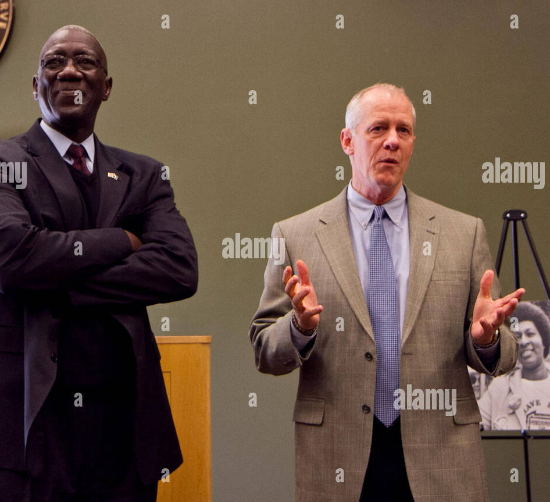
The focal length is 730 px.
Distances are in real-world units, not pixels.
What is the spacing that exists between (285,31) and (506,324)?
2138 millimetres

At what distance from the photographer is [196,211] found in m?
3.93

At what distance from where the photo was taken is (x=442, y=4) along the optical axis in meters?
3.82

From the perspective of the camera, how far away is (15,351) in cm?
179

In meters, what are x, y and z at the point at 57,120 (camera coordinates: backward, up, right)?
(-2.01, 0.36, -0.60)

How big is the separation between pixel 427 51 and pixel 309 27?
64 centimetres

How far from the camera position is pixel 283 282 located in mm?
2164

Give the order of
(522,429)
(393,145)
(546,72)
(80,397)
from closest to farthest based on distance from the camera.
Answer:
(80,397)
(393,145)
(522,429)
(546,72)

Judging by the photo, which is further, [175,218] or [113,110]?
[113,110]

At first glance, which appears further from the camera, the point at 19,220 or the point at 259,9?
the point at 259,9

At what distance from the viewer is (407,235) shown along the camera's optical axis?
217 centimetres

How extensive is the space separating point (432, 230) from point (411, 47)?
1.96m

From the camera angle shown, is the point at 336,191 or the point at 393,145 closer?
the point at 393,145

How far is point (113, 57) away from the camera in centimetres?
411

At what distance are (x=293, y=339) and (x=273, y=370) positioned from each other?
0.14m

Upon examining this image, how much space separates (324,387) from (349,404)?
92 mm

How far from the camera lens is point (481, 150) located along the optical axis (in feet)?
12.2

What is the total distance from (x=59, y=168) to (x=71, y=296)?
36cm

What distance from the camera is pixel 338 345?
2.02 meters

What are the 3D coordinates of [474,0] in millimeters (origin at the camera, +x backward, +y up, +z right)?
(-3786, 1275, 1014)

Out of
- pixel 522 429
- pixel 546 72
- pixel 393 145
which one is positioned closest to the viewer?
pixel 393 145

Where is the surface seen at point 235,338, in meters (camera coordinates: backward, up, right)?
(-3.82, -0.46, -0.21)

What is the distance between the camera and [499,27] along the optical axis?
3.75 metres
